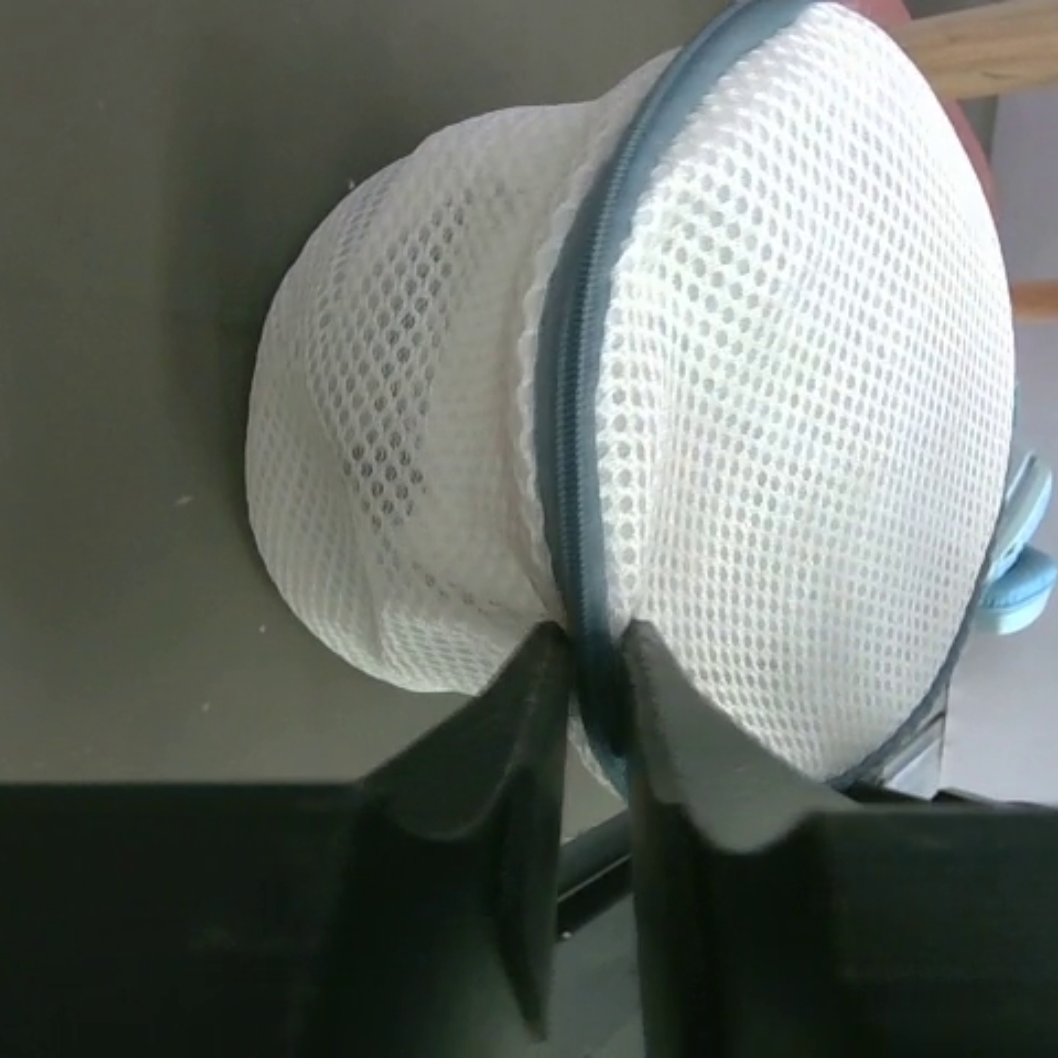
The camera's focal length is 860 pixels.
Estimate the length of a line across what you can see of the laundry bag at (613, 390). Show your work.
Real size ≈ 19.3 cm
Endpoints: (254, 390), (1012, 390)
Apparent size = 1012 − 254 = 758 px
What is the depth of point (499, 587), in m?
0.148
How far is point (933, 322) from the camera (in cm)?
19.6
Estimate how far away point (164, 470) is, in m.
0.193
